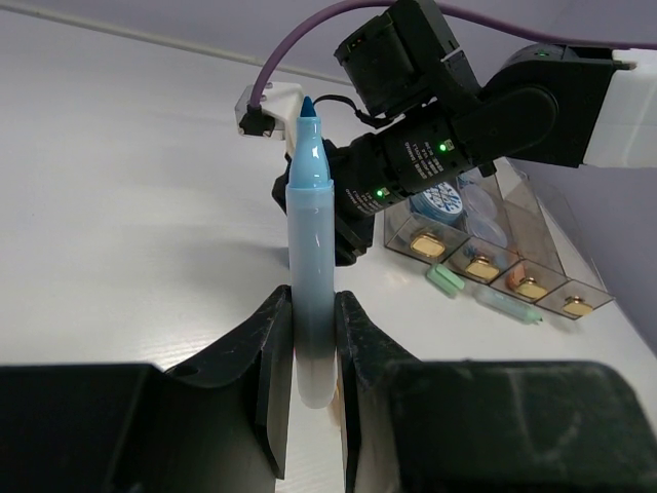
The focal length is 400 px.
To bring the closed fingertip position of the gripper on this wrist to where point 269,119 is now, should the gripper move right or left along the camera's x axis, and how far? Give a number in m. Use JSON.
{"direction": "left", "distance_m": 0.039}

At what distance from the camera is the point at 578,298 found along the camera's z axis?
20.64 inches

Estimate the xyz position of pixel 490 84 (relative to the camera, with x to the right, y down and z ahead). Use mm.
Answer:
(94, -99, 236)

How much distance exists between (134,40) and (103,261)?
0.367 meters

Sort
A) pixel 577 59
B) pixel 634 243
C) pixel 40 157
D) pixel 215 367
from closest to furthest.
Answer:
pixel 215 367 < pixel 577 59 < pixel 40 157 < pixel 634 243

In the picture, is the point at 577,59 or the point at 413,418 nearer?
the point at 413,418

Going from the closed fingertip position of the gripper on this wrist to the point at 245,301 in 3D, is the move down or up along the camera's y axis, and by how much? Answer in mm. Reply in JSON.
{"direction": "down", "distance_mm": 28}

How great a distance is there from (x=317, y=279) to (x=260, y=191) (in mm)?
349

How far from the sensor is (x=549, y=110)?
0.722ft

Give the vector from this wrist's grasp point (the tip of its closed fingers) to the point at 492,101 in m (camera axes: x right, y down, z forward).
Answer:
(0.099, -0.104, 0.082)

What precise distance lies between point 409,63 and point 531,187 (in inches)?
23.13

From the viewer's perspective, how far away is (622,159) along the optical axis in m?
0.228

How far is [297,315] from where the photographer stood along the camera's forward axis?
0.371 feet

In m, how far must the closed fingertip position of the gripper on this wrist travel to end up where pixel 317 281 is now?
0.025

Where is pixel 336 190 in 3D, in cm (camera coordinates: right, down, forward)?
(0.4, -4.8, 31.4)

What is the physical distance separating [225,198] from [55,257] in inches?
6.54

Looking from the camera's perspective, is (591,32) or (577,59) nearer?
(577,59)

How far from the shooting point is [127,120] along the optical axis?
1.434 ft

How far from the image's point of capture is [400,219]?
471 mm

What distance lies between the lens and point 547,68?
217 mm

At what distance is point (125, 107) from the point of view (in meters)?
0.448

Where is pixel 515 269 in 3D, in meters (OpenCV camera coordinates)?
(0.232, 0.021, 0.503)

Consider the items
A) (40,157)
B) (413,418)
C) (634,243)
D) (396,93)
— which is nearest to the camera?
(413,418)

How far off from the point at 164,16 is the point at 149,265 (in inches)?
16.11

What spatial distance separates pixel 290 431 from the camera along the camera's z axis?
0.287 feet

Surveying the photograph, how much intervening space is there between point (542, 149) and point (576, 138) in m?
0.018

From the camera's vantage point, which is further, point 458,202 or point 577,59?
point 458,202
